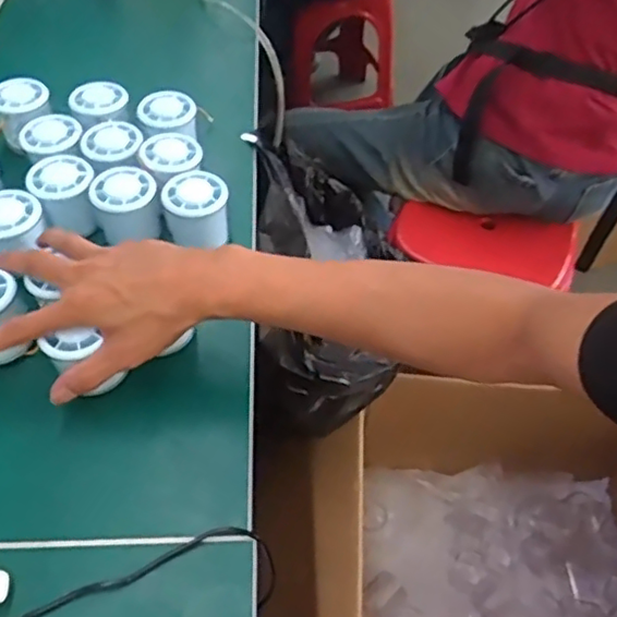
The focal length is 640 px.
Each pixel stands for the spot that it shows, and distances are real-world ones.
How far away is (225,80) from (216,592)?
58.5 centimetres

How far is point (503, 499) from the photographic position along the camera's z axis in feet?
3.806

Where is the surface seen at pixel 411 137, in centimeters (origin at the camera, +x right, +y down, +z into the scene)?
(15.7, -26.0, 97.6)

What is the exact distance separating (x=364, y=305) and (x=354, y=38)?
1.724 meters

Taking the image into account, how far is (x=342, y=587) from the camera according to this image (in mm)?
798

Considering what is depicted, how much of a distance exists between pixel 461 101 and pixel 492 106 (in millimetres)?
54

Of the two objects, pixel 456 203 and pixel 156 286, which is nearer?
pixel 156 286

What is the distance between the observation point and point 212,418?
508 millimetres

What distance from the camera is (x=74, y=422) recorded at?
1.630 ft

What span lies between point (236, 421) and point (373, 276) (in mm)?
160

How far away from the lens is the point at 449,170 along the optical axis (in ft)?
3.060

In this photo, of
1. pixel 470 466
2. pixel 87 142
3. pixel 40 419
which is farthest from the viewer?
pixel 470 466

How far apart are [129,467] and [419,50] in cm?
165.8

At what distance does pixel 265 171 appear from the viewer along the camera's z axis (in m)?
0.670

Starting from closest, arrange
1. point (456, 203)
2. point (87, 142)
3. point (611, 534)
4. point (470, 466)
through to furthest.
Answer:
1. point (87, 142)
2. point (456, 203)
3. point (611, 534)
4. point (470, 466)

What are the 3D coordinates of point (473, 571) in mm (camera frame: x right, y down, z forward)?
(289, 461, 1120)

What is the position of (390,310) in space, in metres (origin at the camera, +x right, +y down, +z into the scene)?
(0.057, 0.001, 0.440)

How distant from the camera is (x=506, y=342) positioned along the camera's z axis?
0.432 meters

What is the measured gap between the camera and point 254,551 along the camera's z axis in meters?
0.433

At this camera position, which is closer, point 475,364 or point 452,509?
point 475,364

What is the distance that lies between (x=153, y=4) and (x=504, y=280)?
0.678m

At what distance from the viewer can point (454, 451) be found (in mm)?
1217
